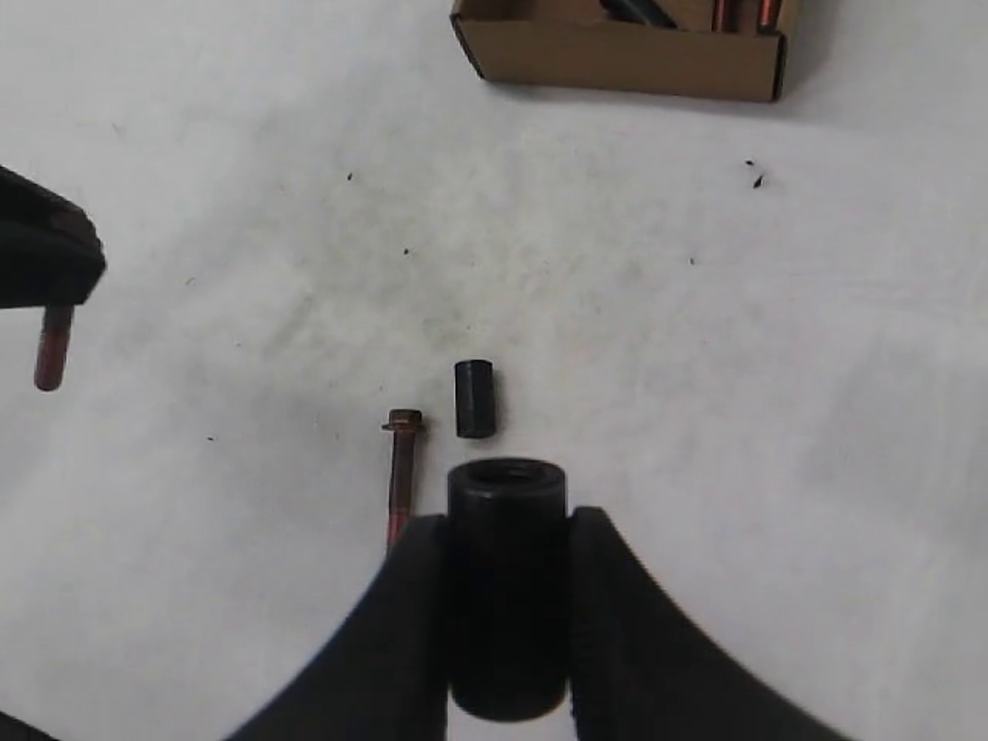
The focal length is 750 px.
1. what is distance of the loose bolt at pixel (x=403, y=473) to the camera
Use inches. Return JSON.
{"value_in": 14}
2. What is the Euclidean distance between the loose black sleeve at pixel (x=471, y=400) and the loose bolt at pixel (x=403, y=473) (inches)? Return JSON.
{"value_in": 2}
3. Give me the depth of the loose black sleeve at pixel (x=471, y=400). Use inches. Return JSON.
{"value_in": 14}
